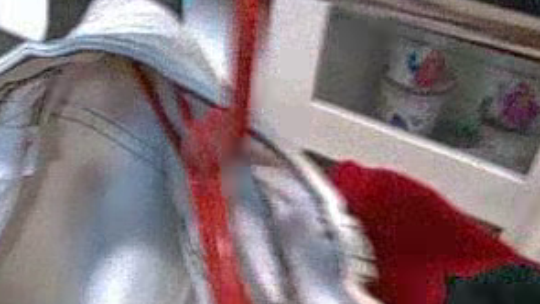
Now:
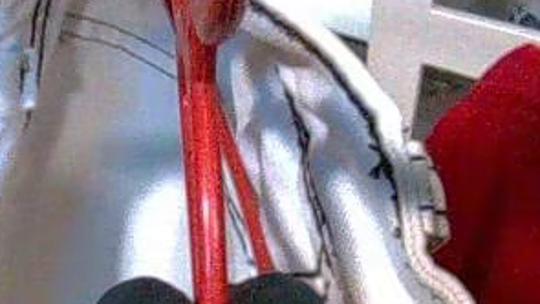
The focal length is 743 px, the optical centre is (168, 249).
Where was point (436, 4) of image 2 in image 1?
[316, 98]
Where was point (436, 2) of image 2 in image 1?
[316, 97]
